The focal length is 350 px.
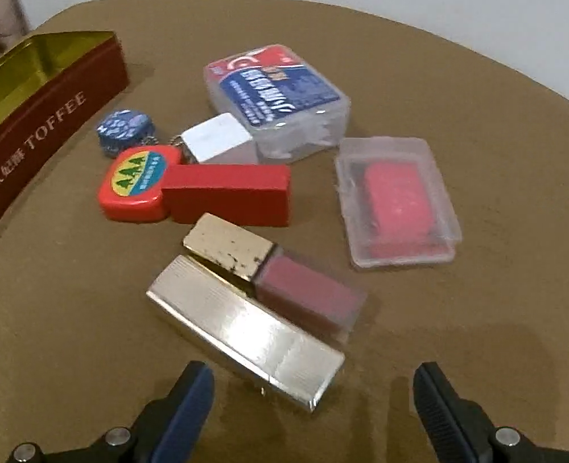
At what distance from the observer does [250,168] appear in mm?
163

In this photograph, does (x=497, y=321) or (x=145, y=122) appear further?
(x=145, y=122)

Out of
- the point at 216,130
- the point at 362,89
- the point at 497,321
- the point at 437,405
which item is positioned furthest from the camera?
the point at 362,89

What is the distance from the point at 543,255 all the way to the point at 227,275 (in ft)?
0.607

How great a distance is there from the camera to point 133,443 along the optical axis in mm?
65

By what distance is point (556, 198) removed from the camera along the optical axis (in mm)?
196

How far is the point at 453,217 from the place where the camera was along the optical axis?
6.25 inches

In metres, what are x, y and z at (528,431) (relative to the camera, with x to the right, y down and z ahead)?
(0.118, 0.095, 0.116)

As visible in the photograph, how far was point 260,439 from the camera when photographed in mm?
125

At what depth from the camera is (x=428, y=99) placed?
0.249 meters

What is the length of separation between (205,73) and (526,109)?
0.278 meters

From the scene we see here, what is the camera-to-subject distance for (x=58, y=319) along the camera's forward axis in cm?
15.7

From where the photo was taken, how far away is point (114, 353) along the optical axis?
148 millimetres

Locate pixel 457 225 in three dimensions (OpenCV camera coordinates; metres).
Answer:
(0.085, -0.005, 0.156)

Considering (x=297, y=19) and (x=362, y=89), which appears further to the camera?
(x=297, y=19)

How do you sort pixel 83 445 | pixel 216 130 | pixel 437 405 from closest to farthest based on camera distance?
pixel 437 405
pixel 83 445
pixel 216 130

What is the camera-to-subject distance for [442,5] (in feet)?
0.971

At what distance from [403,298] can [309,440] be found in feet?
0.267

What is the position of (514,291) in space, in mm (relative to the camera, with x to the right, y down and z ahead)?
(126, 30, 159)

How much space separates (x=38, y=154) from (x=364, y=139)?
9.40 inches

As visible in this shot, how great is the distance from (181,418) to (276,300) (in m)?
0.068

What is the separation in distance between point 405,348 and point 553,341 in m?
0.092
